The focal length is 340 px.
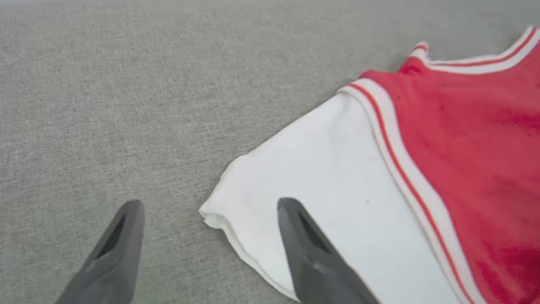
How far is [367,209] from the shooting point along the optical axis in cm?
19.5

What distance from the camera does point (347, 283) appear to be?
3.00 inches

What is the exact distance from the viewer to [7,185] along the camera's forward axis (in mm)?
154

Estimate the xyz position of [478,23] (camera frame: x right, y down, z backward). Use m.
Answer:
(0.192, -0.119, -0.351)

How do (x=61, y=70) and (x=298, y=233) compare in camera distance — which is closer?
(x=298, y=233)

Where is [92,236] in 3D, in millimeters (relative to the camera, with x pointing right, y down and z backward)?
(-85, 41, -153)

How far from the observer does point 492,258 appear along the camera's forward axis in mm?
198

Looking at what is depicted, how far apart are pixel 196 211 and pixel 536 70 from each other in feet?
0.968

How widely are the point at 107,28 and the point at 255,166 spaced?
151 mm

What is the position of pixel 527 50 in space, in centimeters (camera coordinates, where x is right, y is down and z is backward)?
(21.2, -8.5, -31.7)

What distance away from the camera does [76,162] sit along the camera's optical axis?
0.559 ft

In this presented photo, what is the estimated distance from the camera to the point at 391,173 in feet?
0.682

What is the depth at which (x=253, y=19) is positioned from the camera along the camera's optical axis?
0.898 feet

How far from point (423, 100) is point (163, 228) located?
181mm

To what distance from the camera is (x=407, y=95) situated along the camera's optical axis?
9.21 inches

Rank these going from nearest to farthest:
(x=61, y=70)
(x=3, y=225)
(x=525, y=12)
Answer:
(x=3, y=225), (x=61, y=70), (x=525, y=12)

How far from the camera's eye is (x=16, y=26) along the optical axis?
0.703 feet

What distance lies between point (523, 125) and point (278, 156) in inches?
6.93

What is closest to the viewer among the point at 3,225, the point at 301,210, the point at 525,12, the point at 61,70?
the point at 301,210

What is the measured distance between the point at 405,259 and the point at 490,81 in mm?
169

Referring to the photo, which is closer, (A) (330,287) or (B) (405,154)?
(A) (330,287)

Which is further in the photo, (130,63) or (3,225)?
(130,63)

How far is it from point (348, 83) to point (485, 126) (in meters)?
0.092
